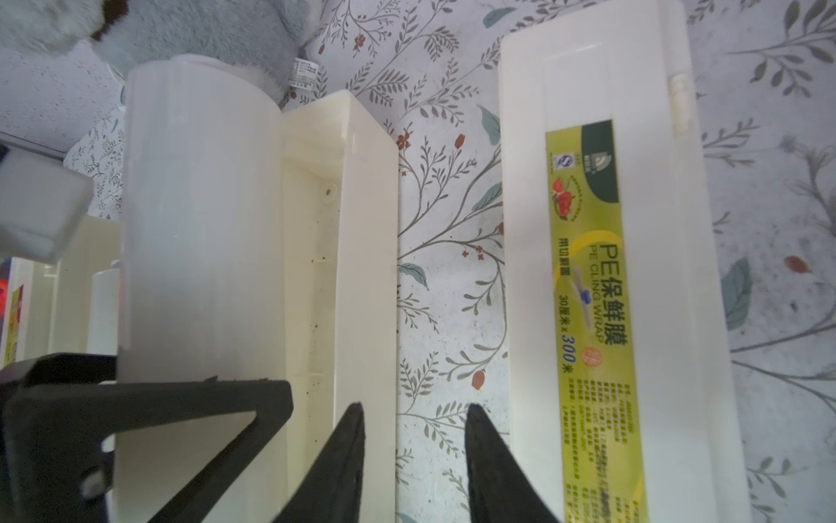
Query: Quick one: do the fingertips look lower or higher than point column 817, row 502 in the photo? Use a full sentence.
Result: The fingertips are higher in the photo.
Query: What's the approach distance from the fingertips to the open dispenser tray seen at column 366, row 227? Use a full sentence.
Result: The fingertips would draw even with the open dispenser tray seen at column 366, row 227 after a forward move of 0.11 m.
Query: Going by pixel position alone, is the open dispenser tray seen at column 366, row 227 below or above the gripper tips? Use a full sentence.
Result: In the photo, the open dispenser tray seen at column 366, row 227 is above the gripper tips.
